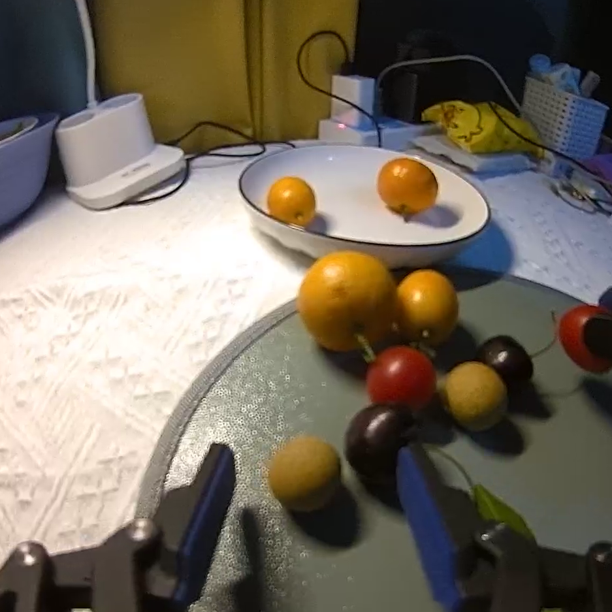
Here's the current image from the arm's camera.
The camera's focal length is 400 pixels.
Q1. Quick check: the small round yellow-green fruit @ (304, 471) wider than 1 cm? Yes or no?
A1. yes

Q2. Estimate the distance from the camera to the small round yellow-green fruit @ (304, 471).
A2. Somewhere near 11.6 cm.

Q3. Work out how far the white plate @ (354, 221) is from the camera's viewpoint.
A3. Somewhere near 26.6 cm.

